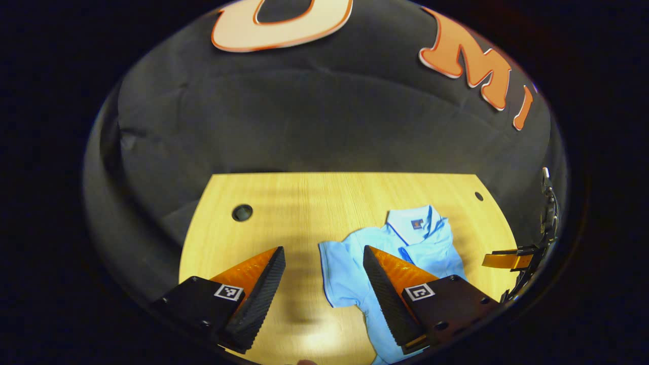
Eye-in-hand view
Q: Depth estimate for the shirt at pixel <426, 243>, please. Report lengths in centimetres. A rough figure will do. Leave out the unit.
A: 31
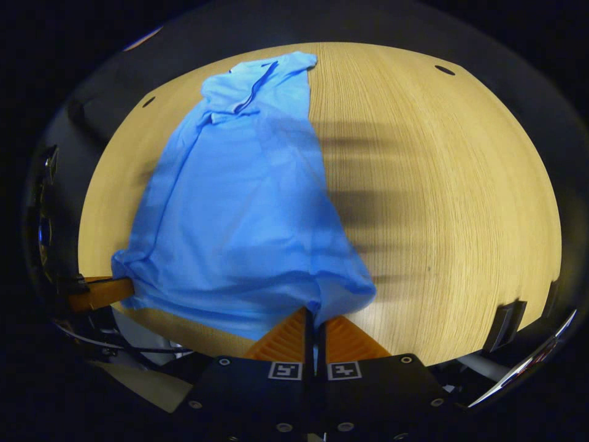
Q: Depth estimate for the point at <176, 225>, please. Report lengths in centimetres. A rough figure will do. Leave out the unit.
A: 19
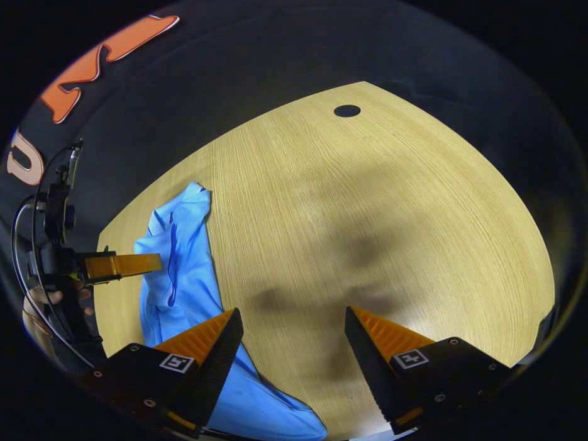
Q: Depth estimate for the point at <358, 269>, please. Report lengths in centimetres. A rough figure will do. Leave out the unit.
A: 20
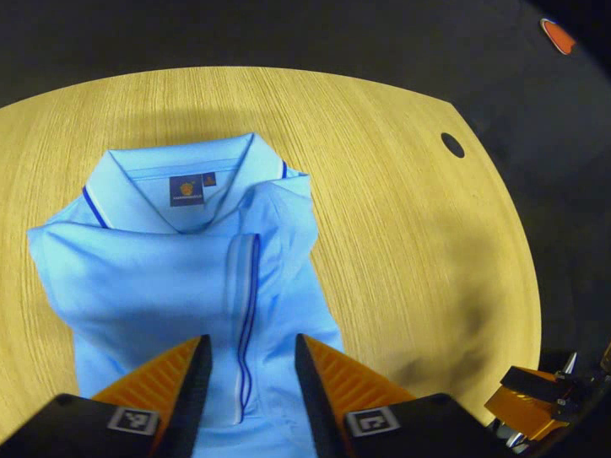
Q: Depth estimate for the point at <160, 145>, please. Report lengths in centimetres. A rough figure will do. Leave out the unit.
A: 22
